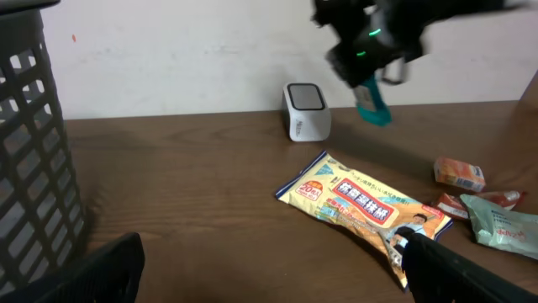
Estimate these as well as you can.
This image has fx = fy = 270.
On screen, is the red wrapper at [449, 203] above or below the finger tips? Above.
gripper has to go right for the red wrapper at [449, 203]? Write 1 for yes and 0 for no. 1
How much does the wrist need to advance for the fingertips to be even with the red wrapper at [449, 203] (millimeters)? 265mm.
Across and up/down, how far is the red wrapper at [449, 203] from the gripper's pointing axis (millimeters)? Right by 270mm and down by 179mm.
